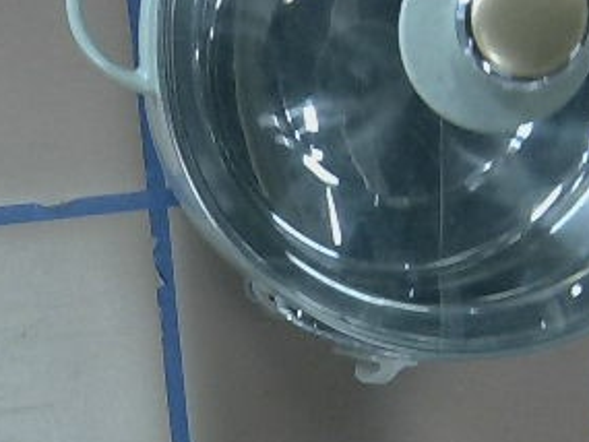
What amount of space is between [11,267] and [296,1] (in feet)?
0.65

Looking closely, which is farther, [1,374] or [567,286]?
[1,374]

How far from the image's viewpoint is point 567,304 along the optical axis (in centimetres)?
40.4

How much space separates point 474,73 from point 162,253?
227 mm

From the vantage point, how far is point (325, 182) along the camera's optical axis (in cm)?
46.6

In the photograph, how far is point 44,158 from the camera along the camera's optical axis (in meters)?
0.49

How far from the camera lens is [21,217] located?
493 mm

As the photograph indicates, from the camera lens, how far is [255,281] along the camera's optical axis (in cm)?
38.1

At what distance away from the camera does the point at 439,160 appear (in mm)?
469

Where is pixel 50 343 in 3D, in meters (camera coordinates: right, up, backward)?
(-0.129, -0.065, -0.501)

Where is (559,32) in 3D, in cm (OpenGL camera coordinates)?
(8.2, 5.9, -32.4)

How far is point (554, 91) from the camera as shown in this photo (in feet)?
1.10

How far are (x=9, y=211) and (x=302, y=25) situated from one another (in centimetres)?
17.6

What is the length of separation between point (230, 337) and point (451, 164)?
0.14 meters

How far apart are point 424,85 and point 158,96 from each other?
0.10 metres

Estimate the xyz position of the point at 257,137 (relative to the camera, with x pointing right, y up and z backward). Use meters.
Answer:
(-0.017, 0.038, -0.443)

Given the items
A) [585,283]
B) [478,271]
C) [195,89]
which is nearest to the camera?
[195,89]

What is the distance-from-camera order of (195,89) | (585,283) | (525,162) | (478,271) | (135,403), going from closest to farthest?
(195,89)
(585,283)
(478,271)
(525,162)
(135,403)

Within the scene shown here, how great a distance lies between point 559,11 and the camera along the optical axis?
323 mm

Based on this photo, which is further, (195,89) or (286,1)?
(286,1)

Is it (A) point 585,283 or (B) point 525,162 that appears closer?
(A) point 585,283

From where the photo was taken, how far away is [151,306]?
1.663 feet
